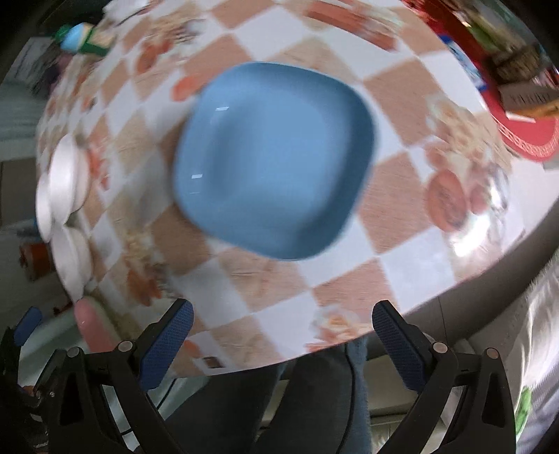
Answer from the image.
<question>is the spot at pixel 379,147 more distant from the lens than the spot at pixel 435,380
(yes/no)</question>
<answer>Yes</answer>
<question>Report the depth value at the spot at pixel 213,75. Report lengths in cm. Use a full sentence.</question>
<answer>The estimated depth of the spot at pixel 213,75 from the camera is 16.9 cm.</answer>
<question>The spot at pixel 410,331 and the spot at pixel 409,106: which of them is farther from the lens? Use a full sentence.</question>
<answer>Of the spot at pixel 410,331 and the spot at pixel 409,106, the more remote from the camera is the spot at pixel 409,106.</answer>
<question>Say how far the spot at pixel 409,106 is from the spot at pixel 213,75. Report lengths in cm. Use a full sentence.</question>
<answer>The real-world distance between the spot at pixel 409,106 and the spot at pixel 213,75 is approximately 19.3 cm.</answer>
<question>depth from camera for the spot at pixel 313,172
Report lengths in cm. Use a full sentence.</question>
<answer>By my estimate, the spot at pixel 313,172 is 17.4 cm from the camera.</answer>
